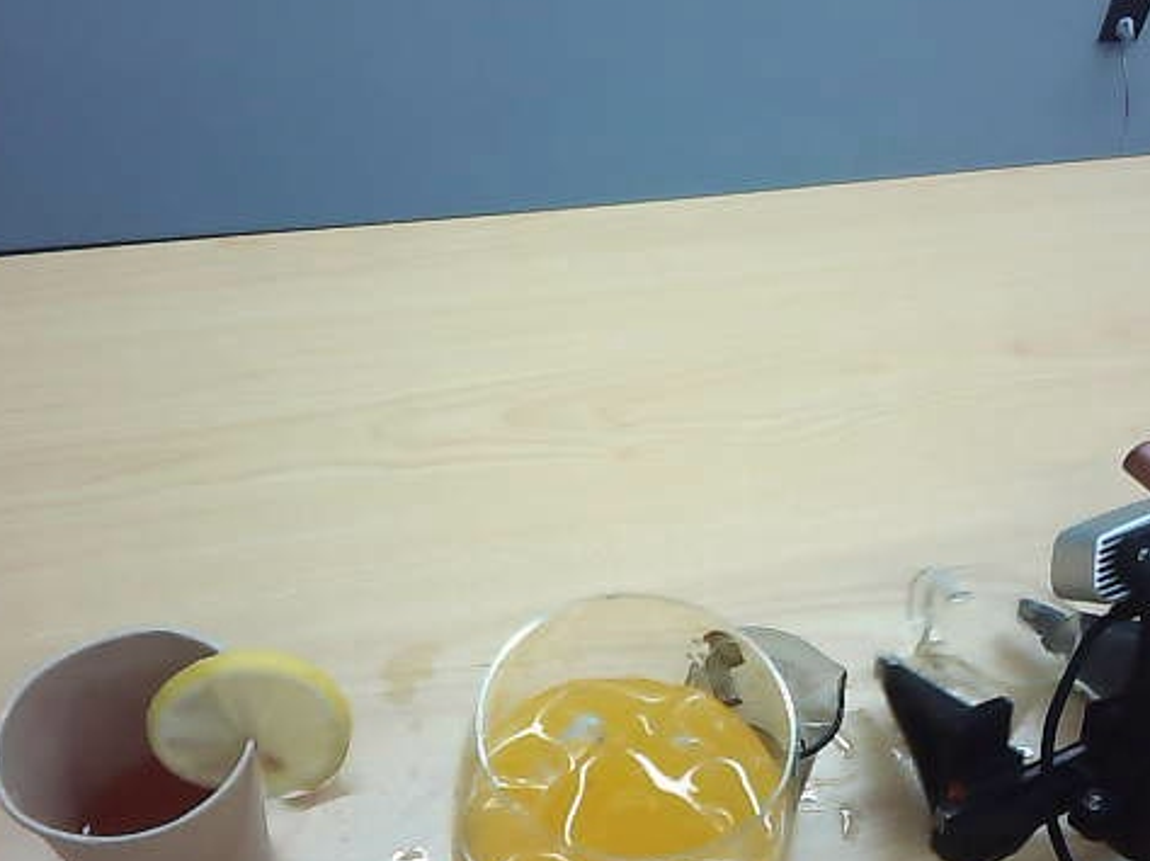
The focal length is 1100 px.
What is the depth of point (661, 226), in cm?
71.1
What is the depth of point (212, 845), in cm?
33.5
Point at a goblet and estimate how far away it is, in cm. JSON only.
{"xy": [627, 799], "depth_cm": 24.1}
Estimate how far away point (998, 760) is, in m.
0.394
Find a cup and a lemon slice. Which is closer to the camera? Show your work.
Cup: pixel (971, 624), depth ≈ 50.6 cm
Lemon slice: pixel (251, 721), depth ≈ 33.1 cm
Depths: 33.1 < 50.6
Answer: lemon slice
